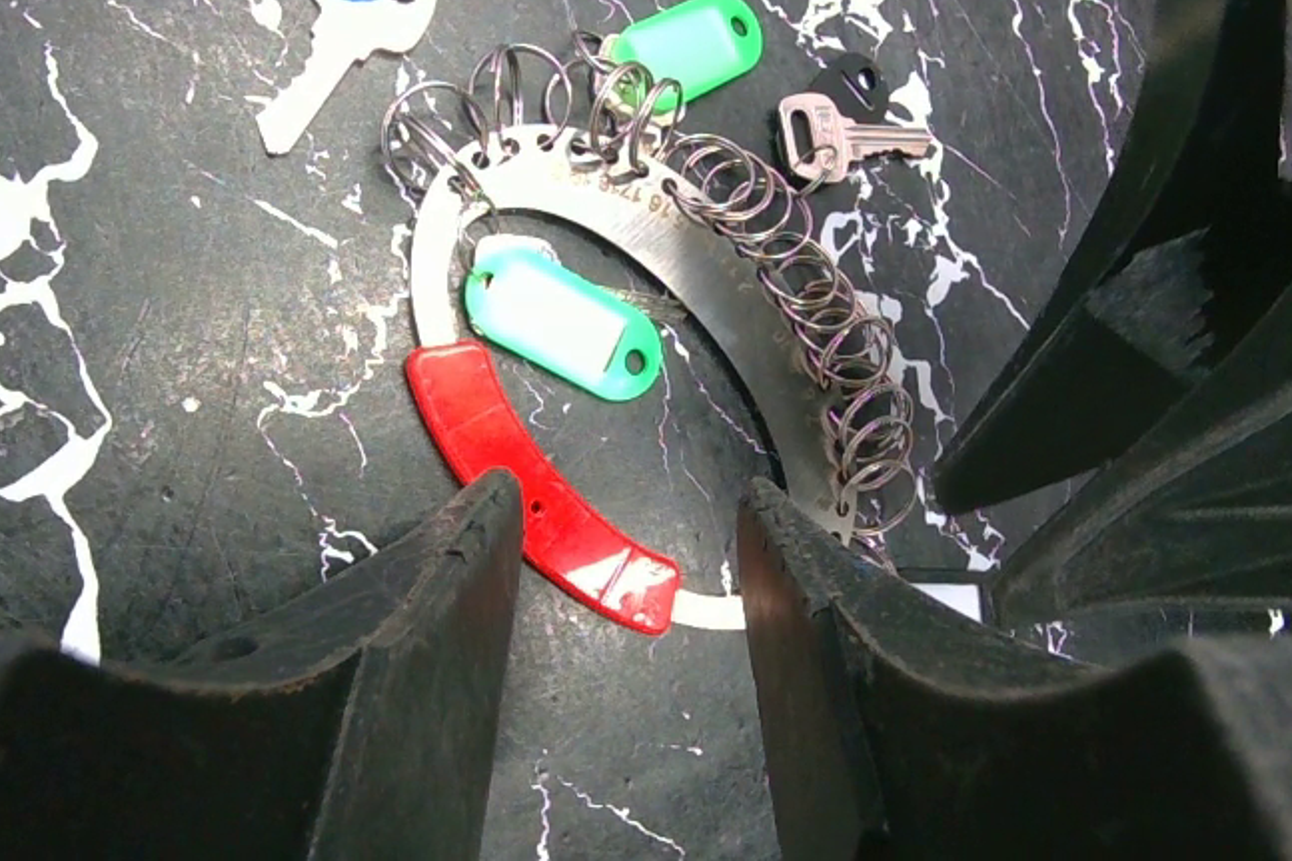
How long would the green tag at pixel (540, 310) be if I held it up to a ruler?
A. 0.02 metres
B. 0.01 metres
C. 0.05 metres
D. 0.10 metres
C
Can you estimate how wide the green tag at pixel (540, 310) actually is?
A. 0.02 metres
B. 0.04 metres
A
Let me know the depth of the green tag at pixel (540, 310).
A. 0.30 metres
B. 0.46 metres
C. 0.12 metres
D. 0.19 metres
D
